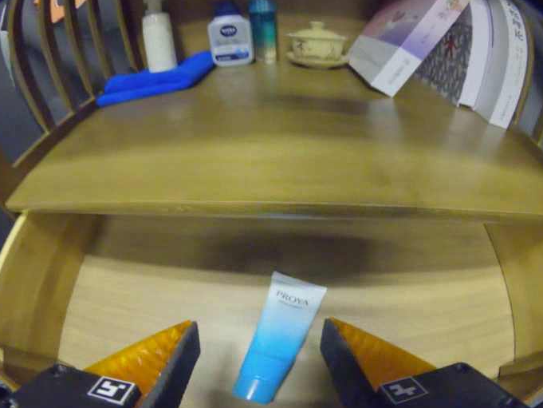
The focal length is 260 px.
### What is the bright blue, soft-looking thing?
a folded cloth

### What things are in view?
tube, bottles, blue cloth, lidded cup, books, open drawer, gripper

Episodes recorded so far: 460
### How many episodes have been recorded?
460 episodes

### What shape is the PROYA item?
It is a long tube, flat and wide at one end and narrowing toward the cap.

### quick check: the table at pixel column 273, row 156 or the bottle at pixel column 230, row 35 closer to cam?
The table, I think.

